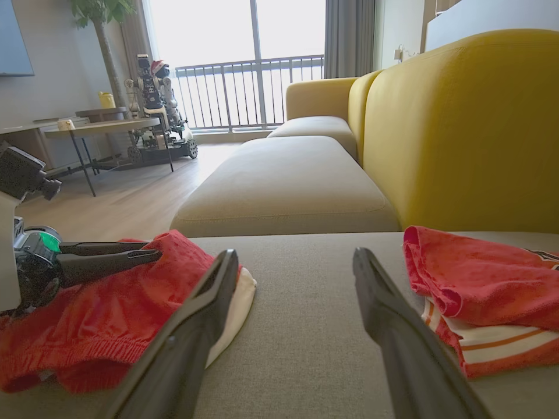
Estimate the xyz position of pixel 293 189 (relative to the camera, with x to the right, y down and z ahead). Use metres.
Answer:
(0.038, -0.051, 0.754)

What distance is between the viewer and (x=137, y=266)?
27.3cm

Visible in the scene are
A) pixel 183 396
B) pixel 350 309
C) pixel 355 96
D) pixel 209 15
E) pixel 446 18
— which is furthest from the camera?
pixel 209 15

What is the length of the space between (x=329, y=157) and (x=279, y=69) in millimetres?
3214

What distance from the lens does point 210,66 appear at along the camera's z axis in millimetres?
4002

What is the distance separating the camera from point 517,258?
0.30 meters

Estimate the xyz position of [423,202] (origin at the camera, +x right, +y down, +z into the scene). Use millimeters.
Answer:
(309, -15, 604)

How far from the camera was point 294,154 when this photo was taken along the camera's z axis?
45.91 inches

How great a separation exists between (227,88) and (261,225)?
3849 mm

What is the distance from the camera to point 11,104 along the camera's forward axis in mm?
2388

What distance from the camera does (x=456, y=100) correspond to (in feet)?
1.71

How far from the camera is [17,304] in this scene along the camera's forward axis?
0.652 feet

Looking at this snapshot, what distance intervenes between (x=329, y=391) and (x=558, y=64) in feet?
2.05

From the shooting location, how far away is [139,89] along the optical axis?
9.459ft

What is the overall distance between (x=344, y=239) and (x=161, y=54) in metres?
4.38

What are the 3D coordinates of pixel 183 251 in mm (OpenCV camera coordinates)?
(-99, 43, 298)

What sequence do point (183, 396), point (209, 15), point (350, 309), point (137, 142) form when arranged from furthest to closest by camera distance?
1. point (209, 15)
2. point (137, 142)
3. point (350, 309)
4. point (183, 396)

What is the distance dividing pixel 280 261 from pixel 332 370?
0.18 meters

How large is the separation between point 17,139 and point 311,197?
2.64 metres

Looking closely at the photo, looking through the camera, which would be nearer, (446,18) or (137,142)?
(446,18)

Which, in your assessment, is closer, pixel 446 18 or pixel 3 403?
pixel 3 403

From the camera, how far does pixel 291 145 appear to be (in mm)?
1373

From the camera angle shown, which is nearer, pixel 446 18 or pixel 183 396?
pixel 183 396
